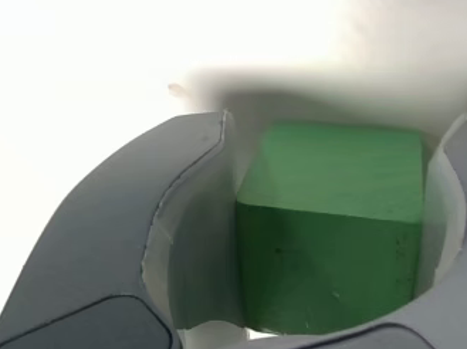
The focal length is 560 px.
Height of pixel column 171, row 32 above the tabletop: 0.0 cm.
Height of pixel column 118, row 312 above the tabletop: 8.8 cm.
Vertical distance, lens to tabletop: 13.4 cm.
